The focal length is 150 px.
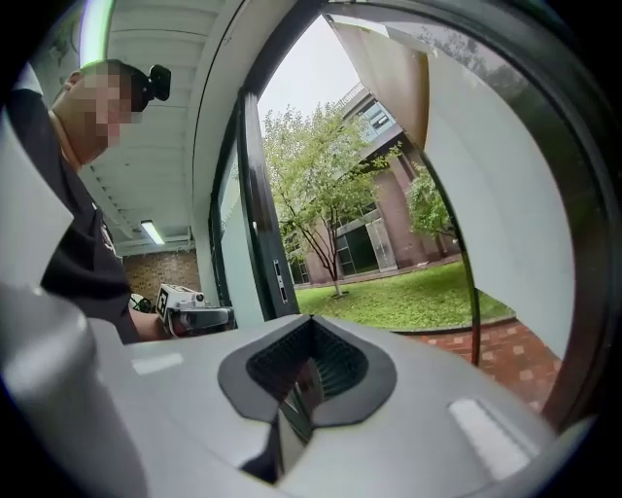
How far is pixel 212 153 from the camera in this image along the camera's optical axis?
1351 millimetres

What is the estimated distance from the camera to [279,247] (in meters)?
0.560

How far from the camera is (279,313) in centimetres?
47.2

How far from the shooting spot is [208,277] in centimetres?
252.8

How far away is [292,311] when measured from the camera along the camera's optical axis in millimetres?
490

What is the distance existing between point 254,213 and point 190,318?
42.0 centimetres

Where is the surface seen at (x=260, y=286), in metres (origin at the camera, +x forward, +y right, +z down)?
(0.508, -0.184, 0.152)

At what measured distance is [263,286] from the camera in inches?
19.85

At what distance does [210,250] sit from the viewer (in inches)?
104.82

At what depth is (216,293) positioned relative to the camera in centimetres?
249.1

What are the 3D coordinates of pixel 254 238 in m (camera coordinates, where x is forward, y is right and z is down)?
(0.534, -0.217, -0.023)

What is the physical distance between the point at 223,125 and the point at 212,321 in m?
1.742

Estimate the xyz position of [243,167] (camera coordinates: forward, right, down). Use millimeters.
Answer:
(590, -309, -351)

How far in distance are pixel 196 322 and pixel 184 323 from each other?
32mm

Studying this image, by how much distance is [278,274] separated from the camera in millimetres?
513
